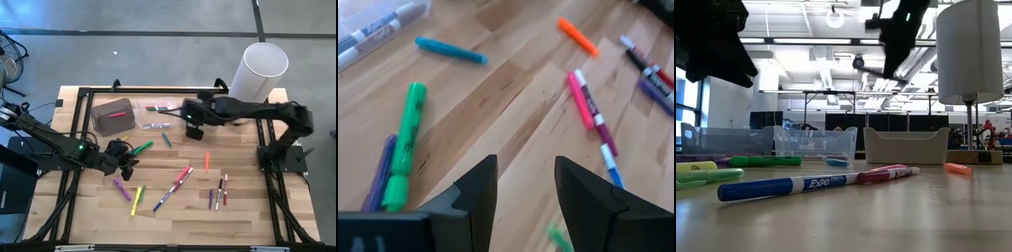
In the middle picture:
Question: Let me know the depth of the green marker near (407, 142). Reply in plain English.
Answer: The range from the camera to the green marker near (407, 142) is 209 mm.

Question: Let me know the depth of the point at (631, 61). Reply in plain English.
Answer: The range from the camera to the point at (631, 61) is 402 mm.

Question: Let me know the depth of the point at (478, 87). Reply in plain English.
Answer: The range from the camera to the point at (478, 87) is 276 mm.

Question: Let me know the depth of the point at (482, 192). Reply in plain English.
Answer: The range from the camera to the point at (482, 192) is 68 mm.

Question: Let me know the depth of the point at (626, 74). Reply in plain English.
Answer: The range from the camera to the point at (626, 74) is 381 mm.

Question: Let me know the depth of the point at (522, 133). Reply in plain English.
Answer: The range from the camera to the point at (522, 133) is 268 mm.

Question: Please tell me the depth of the point at (526, 162) as seen from the camera. Reply in plain English.
Answer: The point at (526, 162) sits 253 mm from the camera.

Question: Estimate the real-world distance between the green marker near (407, 142) and the point at (526, 162). Reply in plain English.
Answer: distance from the green marker near (407, 142) to the point at (526, 162) is roughly 124 mm

